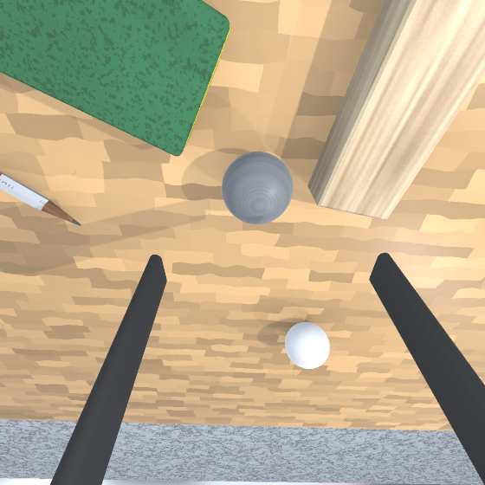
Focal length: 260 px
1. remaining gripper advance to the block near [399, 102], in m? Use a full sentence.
For the fingertips to be even with the block near [399, 102], the arm must advance 0.053 m.
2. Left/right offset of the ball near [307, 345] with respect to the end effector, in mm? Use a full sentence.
The left/right gap between the gripper fingers and the ball near [307, 345] measures 45 mm to the right.
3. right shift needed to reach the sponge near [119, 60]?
no
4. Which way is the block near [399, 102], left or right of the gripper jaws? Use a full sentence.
The side of the gripper that the block near [399, 102] is on is the right.
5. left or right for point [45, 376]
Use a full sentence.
In this image, point [45, 376] sits on the gripper's left.
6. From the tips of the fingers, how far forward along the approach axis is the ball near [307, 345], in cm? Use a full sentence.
Along where the gripper points, the separation between its tips and the ball near [307, 345] is 5.3 cm.
